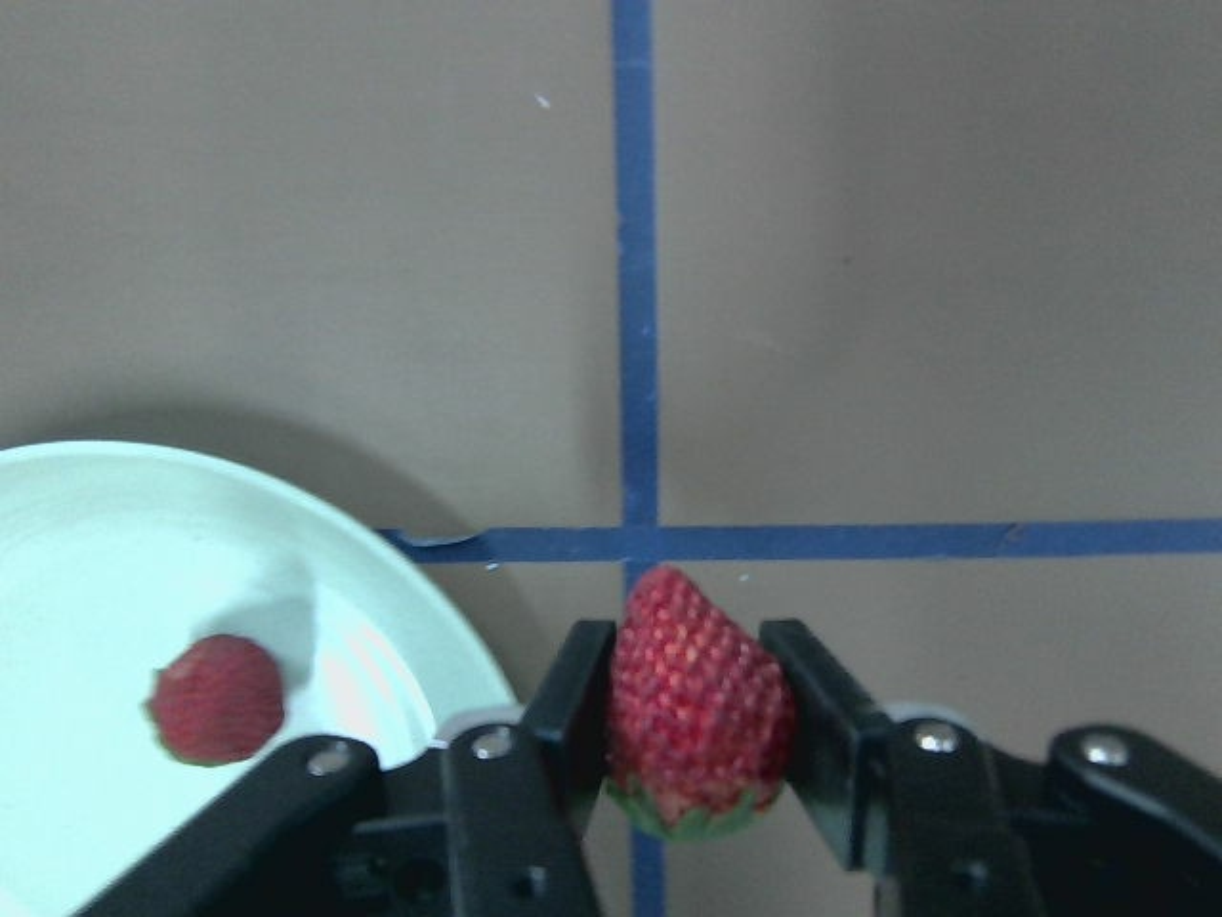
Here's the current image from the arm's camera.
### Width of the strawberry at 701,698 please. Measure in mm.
about 28 mm

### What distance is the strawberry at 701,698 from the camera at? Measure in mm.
about 132 mm

